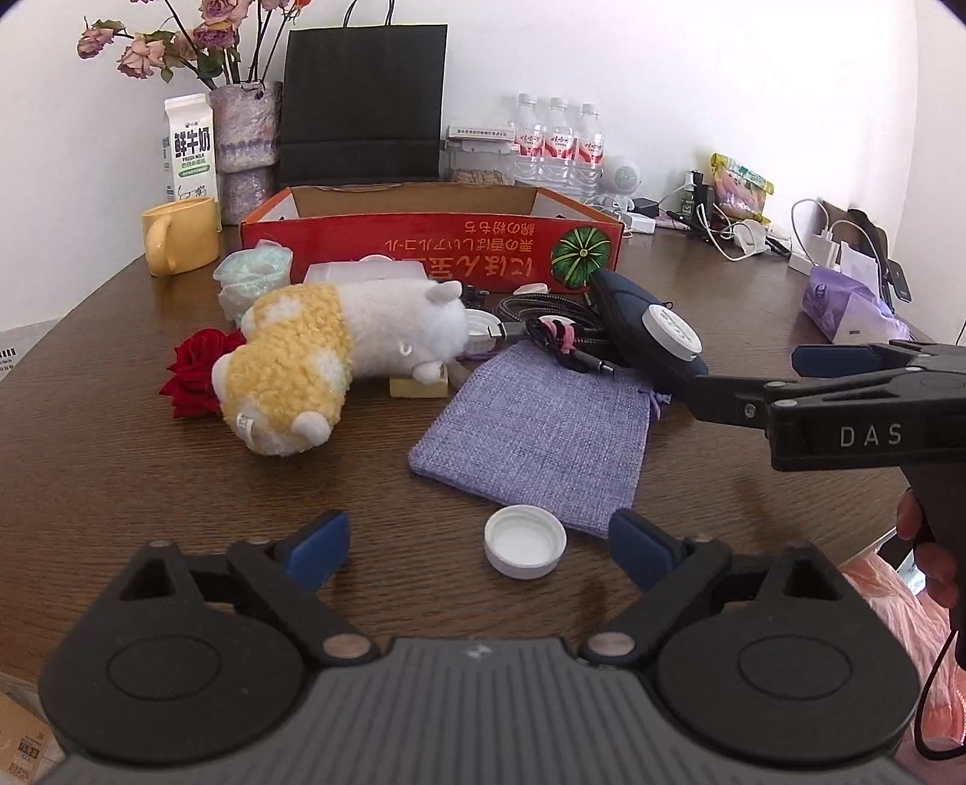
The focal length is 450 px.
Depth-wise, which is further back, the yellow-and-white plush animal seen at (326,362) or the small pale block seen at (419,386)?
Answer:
small pale block
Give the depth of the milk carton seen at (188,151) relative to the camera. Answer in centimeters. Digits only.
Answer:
48.1
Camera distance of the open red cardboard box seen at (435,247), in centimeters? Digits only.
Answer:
34.5
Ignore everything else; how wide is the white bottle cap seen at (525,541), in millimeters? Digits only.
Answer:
30
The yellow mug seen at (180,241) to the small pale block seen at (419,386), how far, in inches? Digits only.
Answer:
15.0
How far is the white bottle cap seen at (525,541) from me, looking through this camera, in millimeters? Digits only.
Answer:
160
